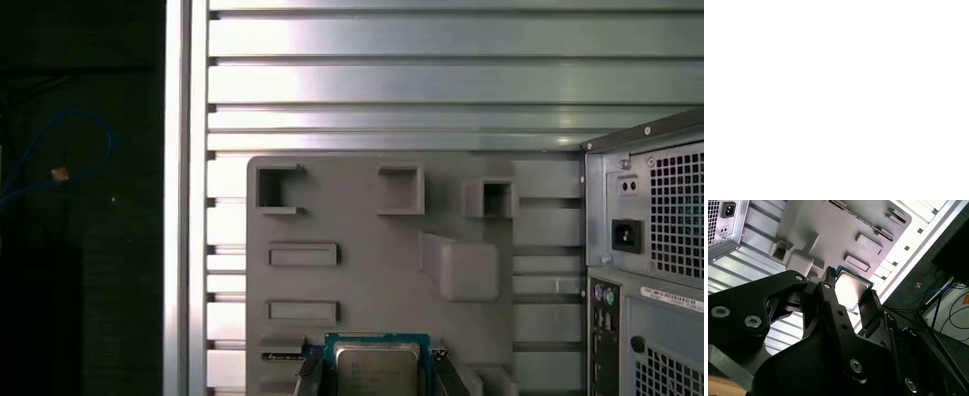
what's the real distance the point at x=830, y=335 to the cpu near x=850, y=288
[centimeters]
roughly 7.4 centimeters
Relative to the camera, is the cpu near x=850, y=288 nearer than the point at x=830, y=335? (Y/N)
N
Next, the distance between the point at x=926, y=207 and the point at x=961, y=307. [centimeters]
roughly 132.5 centimeters
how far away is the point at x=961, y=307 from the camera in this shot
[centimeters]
roughly 129.5 centimeters
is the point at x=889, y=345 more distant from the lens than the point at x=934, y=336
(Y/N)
N
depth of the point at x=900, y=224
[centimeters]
roughly 28.7 centimeters
